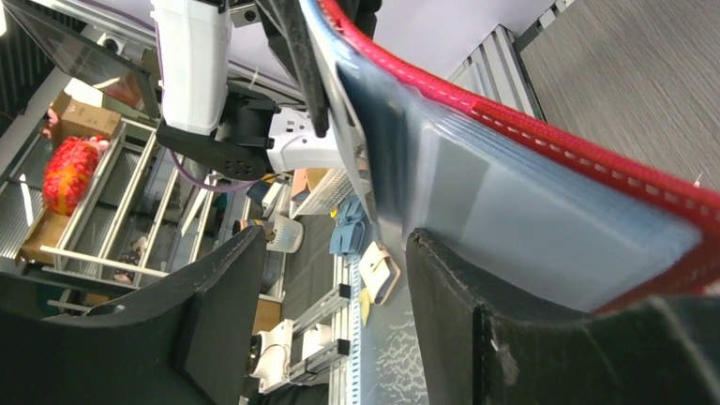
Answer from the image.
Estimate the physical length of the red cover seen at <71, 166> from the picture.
around 68.8 centimetres
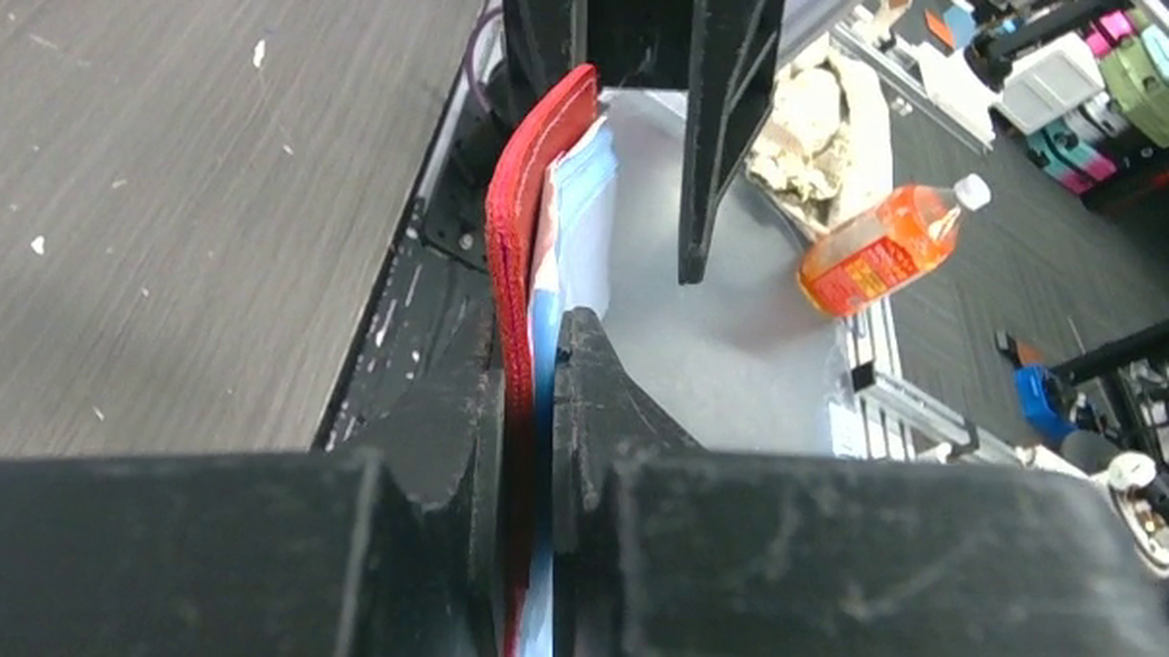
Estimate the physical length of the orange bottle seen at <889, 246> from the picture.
around 20.5 centimetres
